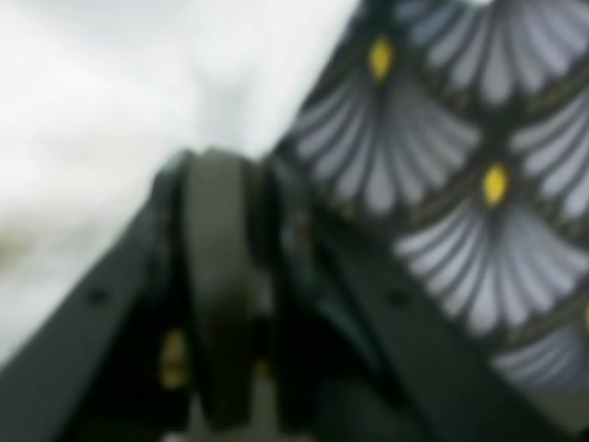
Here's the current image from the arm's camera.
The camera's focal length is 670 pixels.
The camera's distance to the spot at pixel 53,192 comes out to 12 centimetres.
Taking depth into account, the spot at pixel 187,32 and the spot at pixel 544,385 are 9 centimetres apart.
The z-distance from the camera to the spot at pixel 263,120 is 11 centimetres.
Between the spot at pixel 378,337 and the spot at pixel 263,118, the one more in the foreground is the spot at pixel 378,337.
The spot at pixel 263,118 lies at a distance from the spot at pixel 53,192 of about 4 centimetres.
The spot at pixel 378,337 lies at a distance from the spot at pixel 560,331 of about 6 centimetres.
